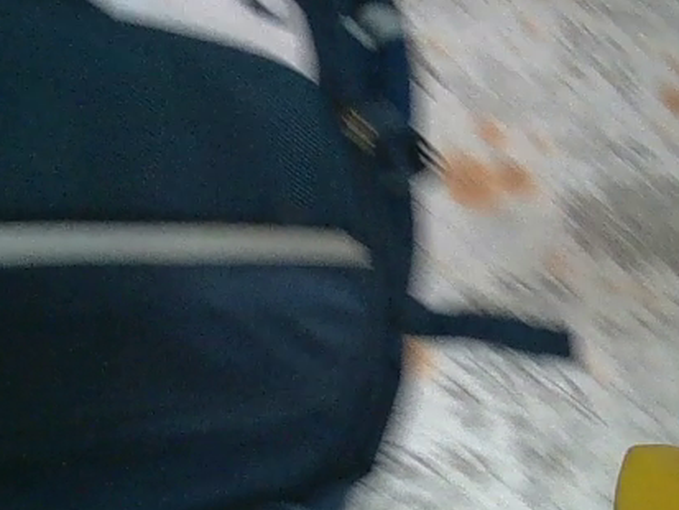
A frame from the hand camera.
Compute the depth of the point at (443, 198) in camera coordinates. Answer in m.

The point at (443, 198) sits about 0.429 m away.

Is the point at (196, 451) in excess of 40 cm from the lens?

No.

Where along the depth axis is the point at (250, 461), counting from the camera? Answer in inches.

Around 8.9 in.

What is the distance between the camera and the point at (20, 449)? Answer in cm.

Its depth is about 19.1 cm.

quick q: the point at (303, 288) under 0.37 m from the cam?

Yes.

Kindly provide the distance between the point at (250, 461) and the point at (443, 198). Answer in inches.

Looks like 9.9 in.

